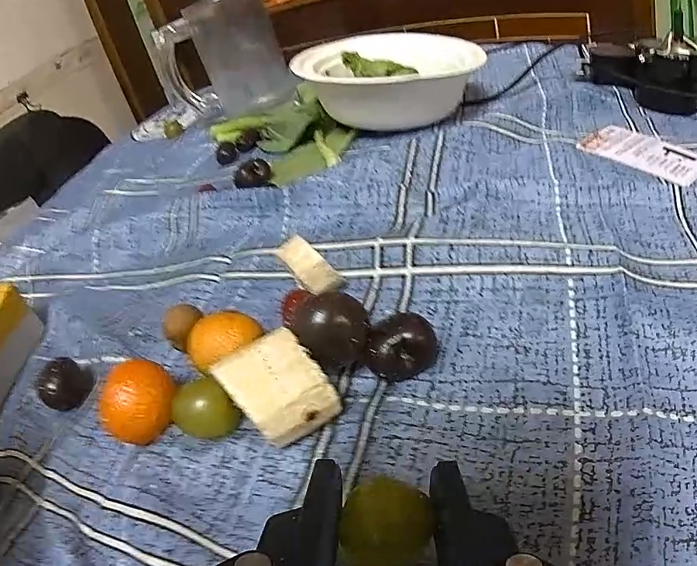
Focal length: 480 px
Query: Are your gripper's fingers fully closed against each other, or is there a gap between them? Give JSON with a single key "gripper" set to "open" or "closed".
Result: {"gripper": "open"}
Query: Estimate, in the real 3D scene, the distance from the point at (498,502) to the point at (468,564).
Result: I get 5.7 centimetres.
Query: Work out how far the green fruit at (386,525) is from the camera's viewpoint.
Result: Roughly 10.1 centimetres.
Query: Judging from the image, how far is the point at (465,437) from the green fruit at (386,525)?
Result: Best guess: 5.2 centimetres.
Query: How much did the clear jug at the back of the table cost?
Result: Can't tell from the photo.
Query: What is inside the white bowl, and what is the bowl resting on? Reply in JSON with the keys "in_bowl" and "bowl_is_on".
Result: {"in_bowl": "something green and leafy", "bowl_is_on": "blue tablecloth with white lines"}
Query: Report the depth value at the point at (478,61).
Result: The depth is 32.2 centimetres.
